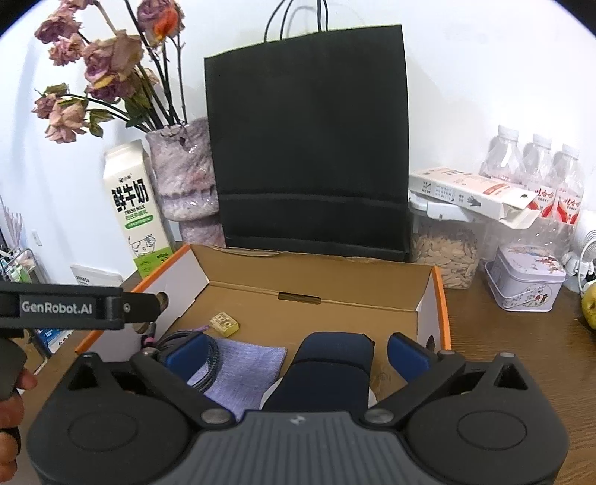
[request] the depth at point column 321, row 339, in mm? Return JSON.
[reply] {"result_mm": 259}
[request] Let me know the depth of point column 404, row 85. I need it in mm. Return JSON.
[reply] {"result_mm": 213}
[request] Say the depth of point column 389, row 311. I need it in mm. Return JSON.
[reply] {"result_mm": 323}
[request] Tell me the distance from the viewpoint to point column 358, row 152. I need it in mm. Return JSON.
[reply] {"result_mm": 276}
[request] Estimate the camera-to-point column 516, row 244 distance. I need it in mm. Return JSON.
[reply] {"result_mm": 312}
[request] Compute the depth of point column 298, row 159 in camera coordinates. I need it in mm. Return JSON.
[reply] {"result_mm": 307}
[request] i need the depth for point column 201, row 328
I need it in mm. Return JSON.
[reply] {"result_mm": 317}
